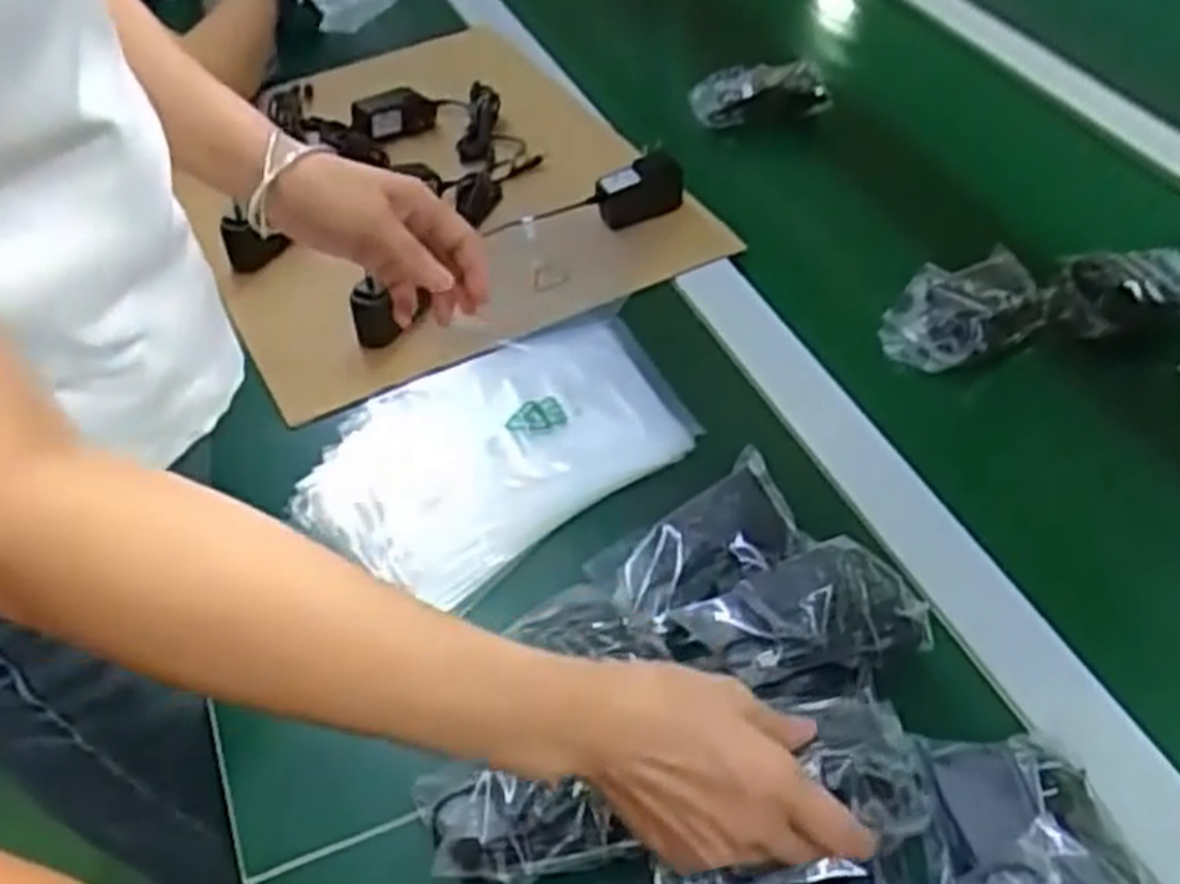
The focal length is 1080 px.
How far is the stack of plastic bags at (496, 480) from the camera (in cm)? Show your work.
Endpoints: (323, 544), (629, 332)
True size ≈ 25.6 cm
Size in the image = √((629 - 323)² + (544 - 332)²) = 372 px
Distance from the camera = focal length × true size / size in the image = 1080 × 25.6 / 372 = 74.3 cm
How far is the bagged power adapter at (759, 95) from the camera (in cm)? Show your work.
Endpoints: (689, 103), (825, 84)
True size ≈ 13.0 cm
Size in the image = √((825 - 689)² + (103 - 84)²) = 137 px
Distance from the camera = focal length × true size / size in the image = 1080 × 13.0 / 137 = 102.5 cm
